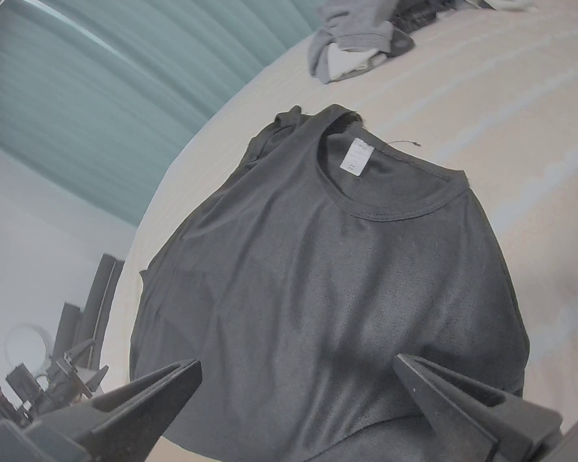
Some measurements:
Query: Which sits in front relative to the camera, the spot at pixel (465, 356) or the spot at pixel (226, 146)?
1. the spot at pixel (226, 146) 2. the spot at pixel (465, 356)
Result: 2
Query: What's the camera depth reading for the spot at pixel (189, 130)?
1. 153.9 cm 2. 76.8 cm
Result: 1
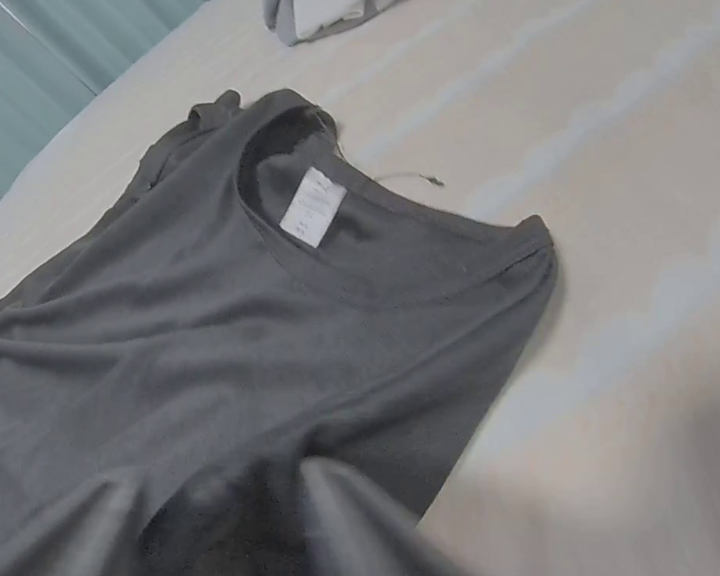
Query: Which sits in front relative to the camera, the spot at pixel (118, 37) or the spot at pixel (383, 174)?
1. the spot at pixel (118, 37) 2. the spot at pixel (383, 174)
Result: 2
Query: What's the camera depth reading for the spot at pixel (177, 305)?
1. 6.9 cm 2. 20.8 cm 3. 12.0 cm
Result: 2
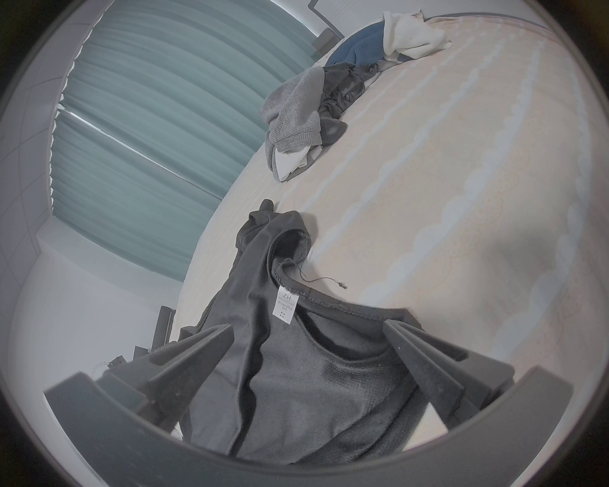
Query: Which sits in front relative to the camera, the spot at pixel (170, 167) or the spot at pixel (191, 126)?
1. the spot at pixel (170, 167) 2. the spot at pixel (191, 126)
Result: 2
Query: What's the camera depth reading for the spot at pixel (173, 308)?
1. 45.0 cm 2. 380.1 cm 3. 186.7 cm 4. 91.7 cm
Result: 3
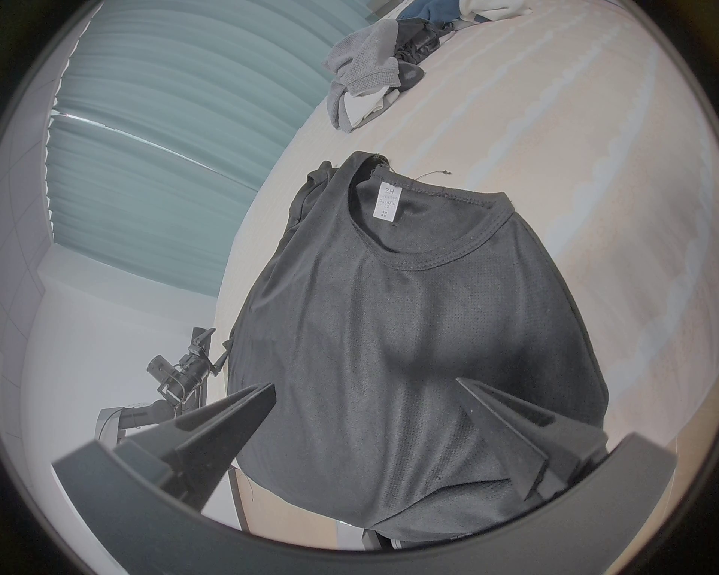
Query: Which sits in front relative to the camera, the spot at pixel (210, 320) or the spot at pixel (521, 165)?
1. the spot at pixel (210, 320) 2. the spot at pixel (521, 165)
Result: 2
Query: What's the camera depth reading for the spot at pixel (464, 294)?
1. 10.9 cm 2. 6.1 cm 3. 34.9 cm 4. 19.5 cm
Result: 1
